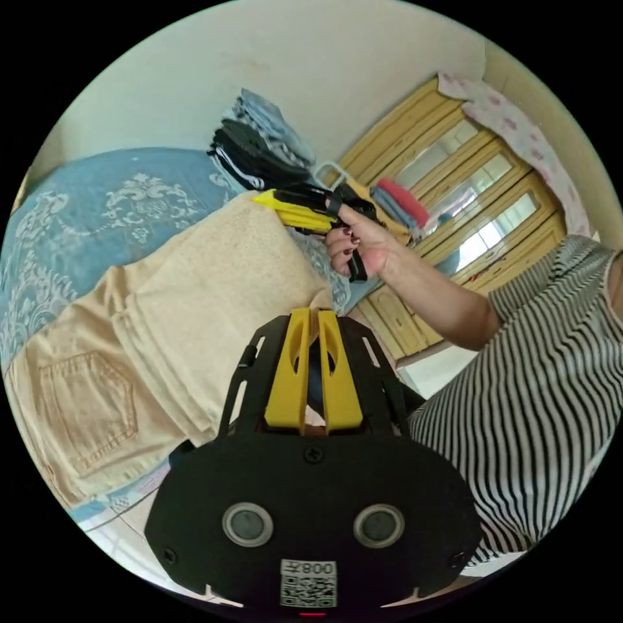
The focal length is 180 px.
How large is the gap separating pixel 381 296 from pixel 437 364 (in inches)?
42.67

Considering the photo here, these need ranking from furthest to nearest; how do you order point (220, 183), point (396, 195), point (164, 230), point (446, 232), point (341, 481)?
point (446, 232)
point (396, 195)
point (220, 183)
point (164, 230)
point (341, 481)

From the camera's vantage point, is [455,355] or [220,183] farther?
[455,355]

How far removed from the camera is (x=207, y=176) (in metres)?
0.623

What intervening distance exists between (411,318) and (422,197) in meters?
1.362

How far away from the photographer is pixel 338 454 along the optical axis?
0.154ft

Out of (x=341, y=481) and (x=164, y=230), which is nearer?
(x=341, y=481)

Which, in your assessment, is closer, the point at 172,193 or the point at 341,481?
the point at 341,481

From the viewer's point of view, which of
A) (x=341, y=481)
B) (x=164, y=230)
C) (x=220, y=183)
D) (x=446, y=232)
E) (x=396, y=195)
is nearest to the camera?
(x=341, y=481)

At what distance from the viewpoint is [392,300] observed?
205.3 centimetres

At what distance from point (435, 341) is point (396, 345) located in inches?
20.33

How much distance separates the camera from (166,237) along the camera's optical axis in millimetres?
394

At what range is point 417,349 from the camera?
2125mm

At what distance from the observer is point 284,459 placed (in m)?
0.046

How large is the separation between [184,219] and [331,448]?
705mm

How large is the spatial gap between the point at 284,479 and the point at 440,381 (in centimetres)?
262.4

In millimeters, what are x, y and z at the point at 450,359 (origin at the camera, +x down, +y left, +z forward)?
(485, -1609, 1756)

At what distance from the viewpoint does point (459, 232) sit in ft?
4.415

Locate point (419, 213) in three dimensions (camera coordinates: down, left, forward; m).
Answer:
(-0.777, -0.787, 1.091)

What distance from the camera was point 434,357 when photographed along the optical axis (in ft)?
6.121

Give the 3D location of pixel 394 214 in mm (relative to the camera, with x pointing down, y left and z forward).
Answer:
(-748, -584, 1114)

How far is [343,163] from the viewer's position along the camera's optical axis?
1542 mm
